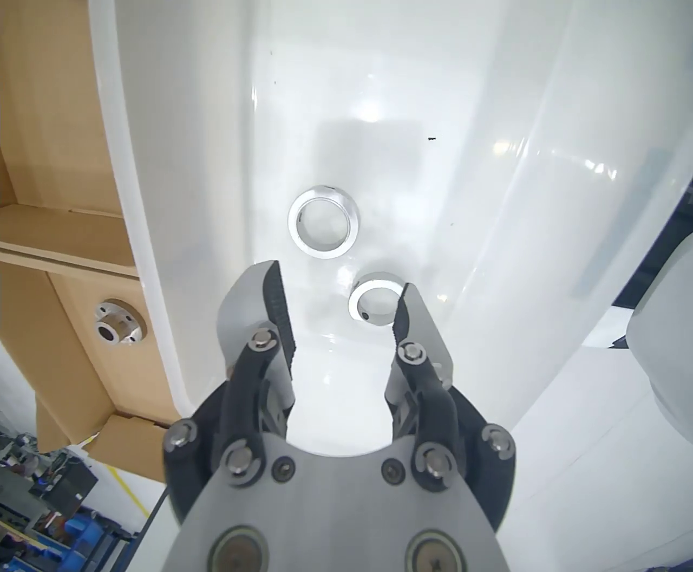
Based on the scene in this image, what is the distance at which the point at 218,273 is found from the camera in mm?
212

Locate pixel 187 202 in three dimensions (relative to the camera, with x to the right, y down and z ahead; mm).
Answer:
(-84, -49, 141)

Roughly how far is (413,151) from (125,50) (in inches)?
5.70

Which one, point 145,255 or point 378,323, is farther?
point 378,323

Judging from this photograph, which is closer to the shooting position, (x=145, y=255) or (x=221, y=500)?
(x=221, y=500)

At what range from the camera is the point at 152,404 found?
1.143 ft

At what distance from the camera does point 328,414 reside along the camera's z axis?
11.89 inches

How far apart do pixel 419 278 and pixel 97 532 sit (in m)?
6.25

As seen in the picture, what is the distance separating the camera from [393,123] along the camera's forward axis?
0.505 feet

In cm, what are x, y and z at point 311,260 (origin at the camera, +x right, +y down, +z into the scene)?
(-2.1, -2.3, 20.7)

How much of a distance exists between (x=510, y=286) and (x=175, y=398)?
0.25 m

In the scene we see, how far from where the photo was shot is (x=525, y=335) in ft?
0.70

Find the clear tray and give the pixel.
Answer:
[125,189]

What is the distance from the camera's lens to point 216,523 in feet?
0.16

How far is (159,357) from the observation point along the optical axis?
0.29 m

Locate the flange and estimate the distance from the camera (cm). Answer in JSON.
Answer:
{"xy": [114, 327], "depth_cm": 25.0}

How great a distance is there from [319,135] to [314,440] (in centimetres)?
34.2

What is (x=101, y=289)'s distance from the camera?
0.833 ft
